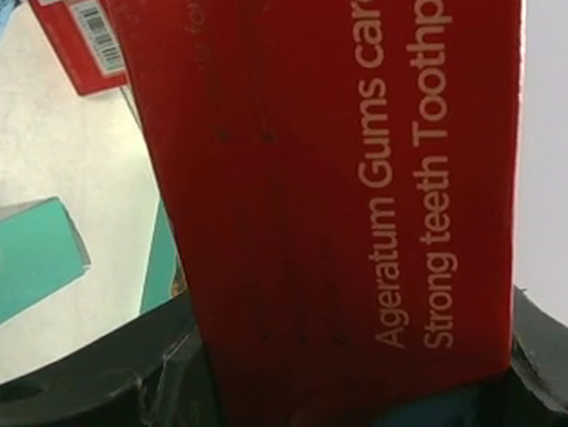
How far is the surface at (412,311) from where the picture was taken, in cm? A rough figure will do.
About 8 centimetres from the camera.
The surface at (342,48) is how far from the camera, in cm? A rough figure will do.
Roughly 7 centimetres from the viewpoint.
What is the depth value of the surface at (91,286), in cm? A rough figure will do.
Roughly 44 centimetres from the viewpoint.
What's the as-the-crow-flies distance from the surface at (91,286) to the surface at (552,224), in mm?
Straight line: 397 millimetres.
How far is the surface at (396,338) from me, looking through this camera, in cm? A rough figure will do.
Approximately 9 centimetres.
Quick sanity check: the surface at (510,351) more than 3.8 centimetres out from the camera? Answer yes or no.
yes
